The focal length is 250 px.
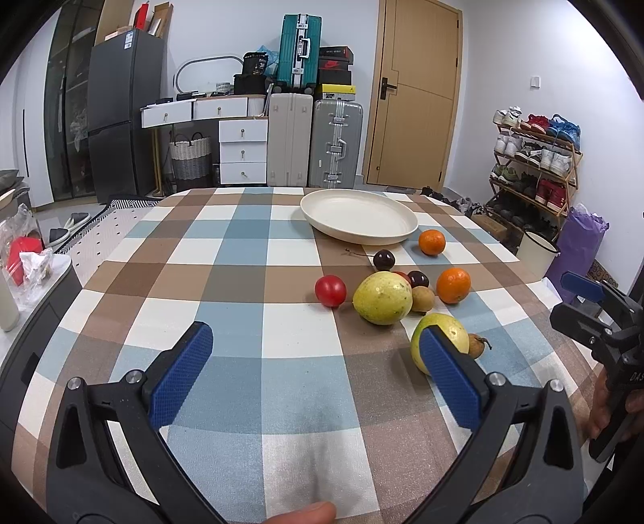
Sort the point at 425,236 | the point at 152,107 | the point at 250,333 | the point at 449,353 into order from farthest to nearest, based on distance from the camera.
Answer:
the point at 152,107 > the point at 425,236 > the point at 250,333 > the point at 449,353

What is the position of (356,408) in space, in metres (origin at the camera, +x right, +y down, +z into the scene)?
(0.033, 0.124, 0.169)

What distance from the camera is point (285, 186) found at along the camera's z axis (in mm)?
1952

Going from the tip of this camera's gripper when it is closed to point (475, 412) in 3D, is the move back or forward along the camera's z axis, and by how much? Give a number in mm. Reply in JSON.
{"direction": "back", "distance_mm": 75}

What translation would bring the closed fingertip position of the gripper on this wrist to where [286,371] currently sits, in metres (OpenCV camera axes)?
(-0.025, 0.067, 0.065)

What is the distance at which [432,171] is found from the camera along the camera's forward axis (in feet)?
8.312

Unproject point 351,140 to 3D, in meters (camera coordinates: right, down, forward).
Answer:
(0.279, -0.871, 1.760)

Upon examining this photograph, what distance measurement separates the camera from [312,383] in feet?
0.614

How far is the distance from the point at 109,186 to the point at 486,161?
3.808m

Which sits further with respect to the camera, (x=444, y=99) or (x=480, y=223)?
(x=444, y=99)

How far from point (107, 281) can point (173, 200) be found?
0.309 m

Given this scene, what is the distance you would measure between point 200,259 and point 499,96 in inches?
104.77

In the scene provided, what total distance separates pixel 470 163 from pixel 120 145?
3528mm

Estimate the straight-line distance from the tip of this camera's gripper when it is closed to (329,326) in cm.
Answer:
12.2

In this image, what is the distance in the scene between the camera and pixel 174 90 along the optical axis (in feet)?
5.796

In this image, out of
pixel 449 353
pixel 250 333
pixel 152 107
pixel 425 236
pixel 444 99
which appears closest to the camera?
pixel 449 353

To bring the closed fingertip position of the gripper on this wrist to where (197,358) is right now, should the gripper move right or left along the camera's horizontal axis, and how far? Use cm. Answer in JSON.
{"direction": "left", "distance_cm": 4.8}

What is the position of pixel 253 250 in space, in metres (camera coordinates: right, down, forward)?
(-0.091, -0.004, 0.355)

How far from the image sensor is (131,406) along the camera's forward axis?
0.149 ft

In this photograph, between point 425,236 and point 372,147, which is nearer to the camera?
point 425,236

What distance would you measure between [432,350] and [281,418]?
12.9 centimetres

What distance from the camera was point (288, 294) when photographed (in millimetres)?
282

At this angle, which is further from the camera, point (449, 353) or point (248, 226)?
point (248, 226)

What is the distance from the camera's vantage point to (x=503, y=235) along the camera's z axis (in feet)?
4.727

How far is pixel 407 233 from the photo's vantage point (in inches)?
15.04

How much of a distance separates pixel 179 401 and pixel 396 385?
0.181 meters

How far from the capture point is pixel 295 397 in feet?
0.570
